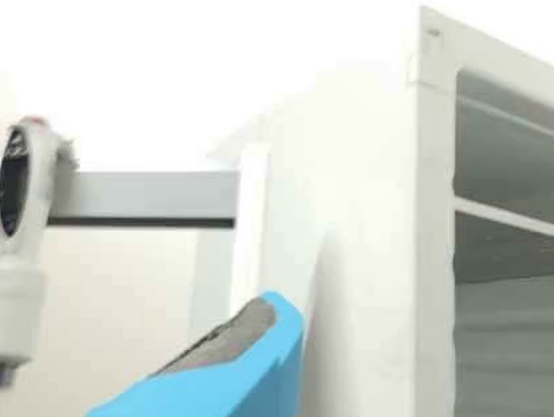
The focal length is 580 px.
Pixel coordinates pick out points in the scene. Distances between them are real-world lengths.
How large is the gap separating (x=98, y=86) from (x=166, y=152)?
0.22 meters

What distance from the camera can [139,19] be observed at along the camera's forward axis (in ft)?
4.20

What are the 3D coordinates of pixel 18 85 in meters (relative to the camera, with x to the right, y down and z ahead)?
(-0.565, -0.268, 1.281)

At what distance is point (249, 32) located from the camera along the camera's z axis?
1140 mm

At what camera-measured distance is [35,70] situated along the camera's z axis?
128.7cm

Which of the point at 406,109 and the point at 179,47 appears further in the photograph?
the point at 179,47

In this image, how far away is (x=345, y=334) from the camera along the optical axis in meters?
0.40

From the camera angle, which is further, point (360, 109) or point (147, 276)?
point (147, 276)

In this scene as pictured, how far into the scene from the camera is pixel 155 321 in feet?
3.71

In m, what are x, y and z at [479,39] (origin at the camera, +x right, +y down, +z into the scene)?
(0.153, -0.127, 0.458)

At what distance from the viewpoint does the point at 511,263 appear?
59.1 cm

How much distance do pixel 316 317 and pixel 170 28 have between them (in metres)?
0.98

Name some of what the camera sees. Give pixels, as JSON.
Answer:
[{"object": "pipette", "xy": [11, 303]}]

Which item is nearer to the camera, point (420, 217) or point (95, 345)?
point (420, 217)

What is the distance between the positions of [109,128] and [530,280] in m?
0.90

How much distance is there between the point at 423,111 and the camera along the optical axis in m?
0.40

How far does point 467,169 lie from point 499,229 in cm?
15.0

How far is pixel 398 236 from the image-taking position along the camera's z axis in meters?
0.37
